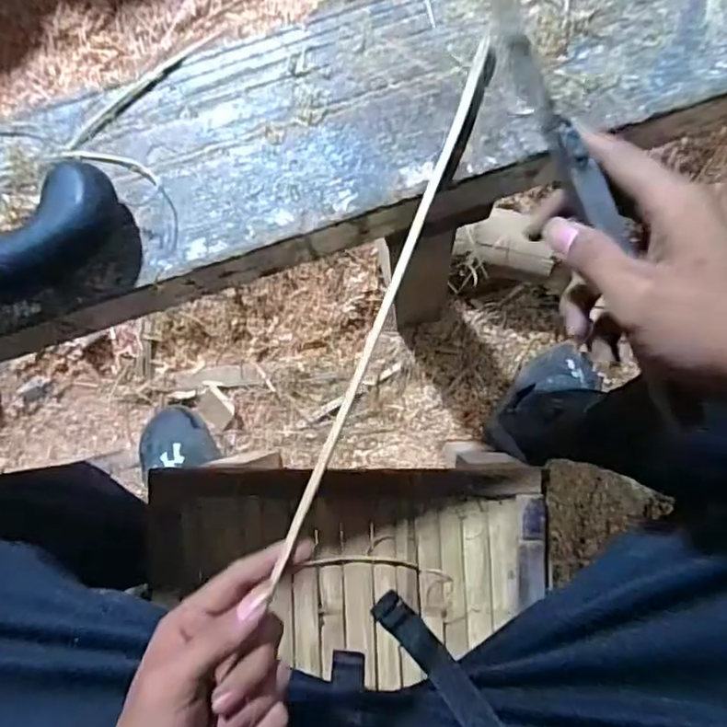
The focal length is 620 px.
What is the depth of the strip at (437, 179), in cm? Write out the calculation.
Endpoints: (490, 38), (265, 600)
True size ≈ 33.0 cm
Apparent size = √((490 - 265)² + (600 - 38)²) = 605 px
Depth = focal length · true size / apparent size = 620 · 33.0 / 605 = 33.8 cm
